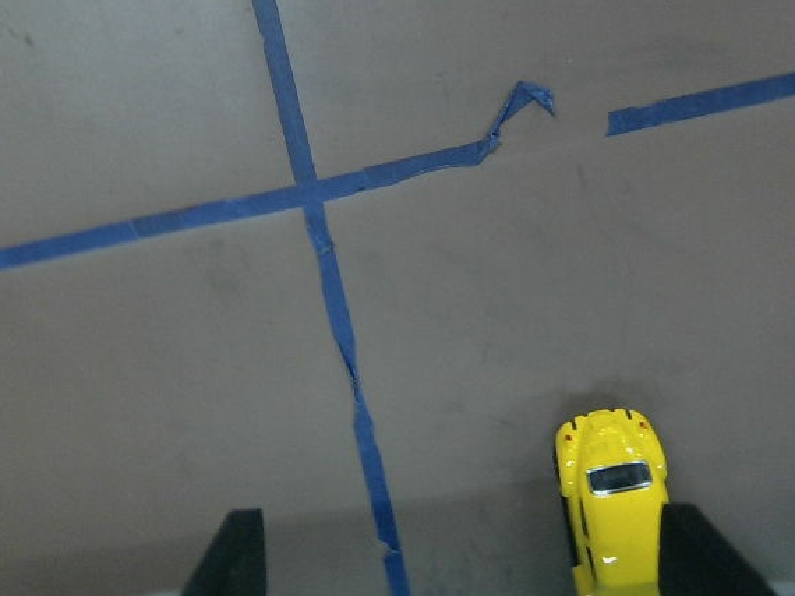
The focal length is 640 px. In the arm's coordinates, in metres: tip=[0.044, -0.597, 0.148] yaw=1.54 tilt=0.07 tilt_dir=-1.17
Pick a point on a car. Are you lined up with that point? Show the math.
Car: pixel (610, 455)
Spot straight below the gripper: (456, 376)
Offset right in the picture: about 0.065 m
Offset up in the picture: about -0.027 m
Picture right, in the arm's axes = (cos(yaw), sin(yaw)) = (cos(1.54), sin(1.54)) = (0.031, 1.000)
Picture up, in the arm's axes = (-sin(yaw), cos(yaw)) = (-1.000, 0.031)
Move = offset right * picture right + offset up * picture up = 0.065 * (0.031, 1.000) + (-0.027) * (-1.000, 0.031) = (0.029, 0.064) m
New position = tip + move = (0.044, -0.597) + (0.029, 0.064) = (0.073, -0.533) m
Length of the move = sqrt(0.029^2 + 0.064^2) = 0.070 m
Lined up (within 0.02 m)? 0.070 >= 0.02, so no
